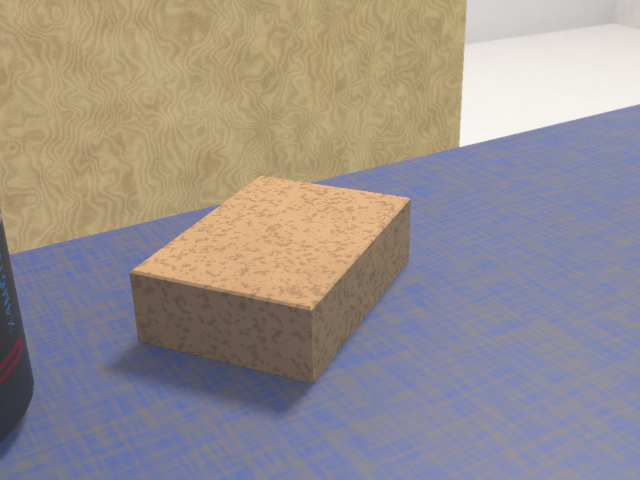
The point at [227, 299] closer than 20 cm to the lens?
no
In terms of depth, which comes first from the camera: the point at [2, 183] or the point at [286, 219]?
That's the point at [286, 219].
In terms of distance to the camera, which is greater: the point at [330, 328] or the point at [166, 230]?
The point at [166, 230] is the farther one.
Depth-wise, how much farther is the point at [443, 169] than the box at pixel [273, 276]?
That's about 16.3 cm.
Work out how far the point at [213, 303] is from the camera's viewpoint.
Looks like 28.2 cm.
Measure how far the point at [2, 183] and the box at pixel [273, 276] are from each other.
Somewhere around 39.0 cm.
